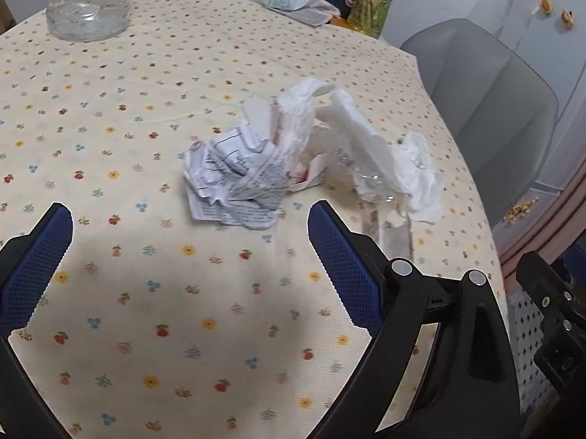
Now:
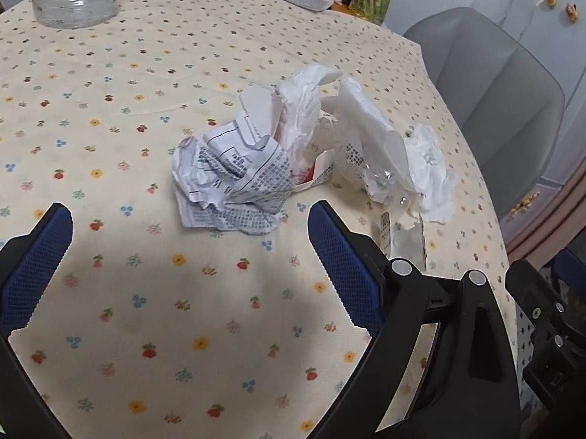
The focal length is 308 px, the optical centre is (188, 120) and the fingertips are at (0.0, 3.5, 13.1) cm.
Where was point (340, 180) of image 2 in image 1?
[334, 182]
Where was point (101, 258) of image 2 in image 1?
[119, 248]
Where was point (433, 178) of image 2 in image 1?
[422, 181]
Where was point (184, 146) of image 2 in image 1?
[194, 149]
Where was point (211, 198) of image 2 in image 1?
[217, 195]
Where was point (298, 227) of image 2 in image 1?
[295, 223]
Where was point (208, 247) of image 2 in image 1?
[215, 239]
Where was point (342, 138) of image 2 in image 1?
[334, 144]
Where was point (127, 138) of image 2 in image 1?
[140, 144]
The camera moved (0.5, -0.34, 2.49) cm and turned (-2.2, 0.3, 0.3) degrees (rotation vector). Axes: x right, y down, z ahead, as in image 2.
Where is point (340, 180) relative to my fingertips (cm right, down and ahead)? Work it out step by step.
In image 1: (334, 182)
Lens distortion: too large to triangulate
Depth ≈ 21.8 cm
Right of the camera ≈ 12.0 cm
Down from the camera ≈ 4.8 cm
From the fingertips = (right, down, depth) - fingertips = (12.0, 4.8, 21.8) - (0.0, 3.5, 13.1) = (12.0, 1.3, 8.7) cm
Would the fingertips close on that exact spot? no
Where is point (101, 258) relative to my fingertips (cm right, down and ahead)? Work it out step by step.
In image 1: (119, 248)
Lens distortion: too large to triangulate
Depth ≈ 15.3 cm
Right of the camera ≈ -4.8 cm
Down from the camera ≈ 7.7 cm
From the fingertips = (right, down, depth) - fingertips = (-4.8, 7.7, 15.3) - (0.0, 3.5, 13.1) = (-4.8, 4.2, 2.2) cm
Would the fingertips close on that exact spot? no
